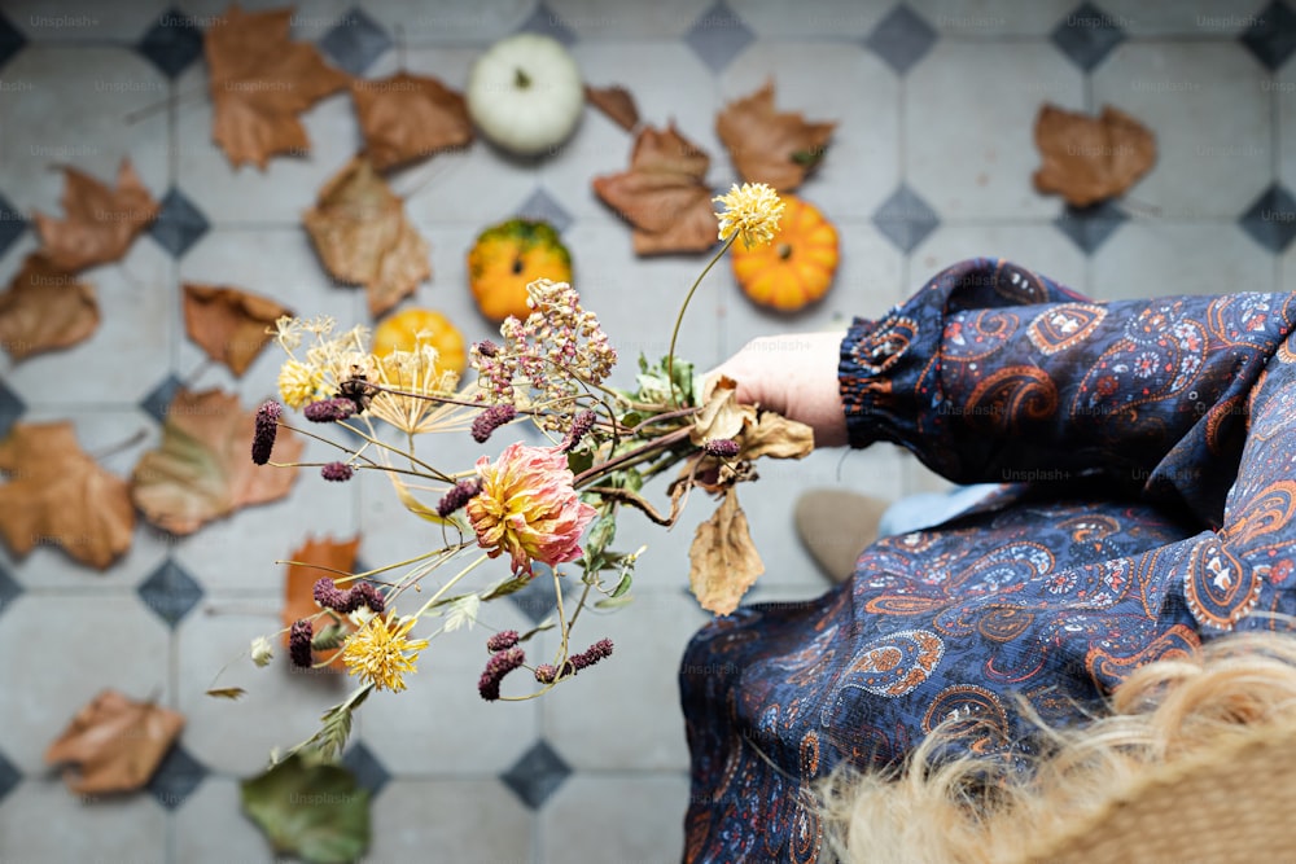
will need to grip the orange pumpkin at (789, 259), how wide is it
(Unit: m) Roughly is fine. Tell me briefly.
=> To grasp the orange pumpkin at (789, 259), the gripper must open about 0.1 meters.
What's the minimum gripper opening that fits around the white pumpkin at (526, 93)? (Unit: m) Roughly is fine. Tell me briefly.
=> Edge to edge, the white pumpkin at (526, 93) spans 0.1 meters.
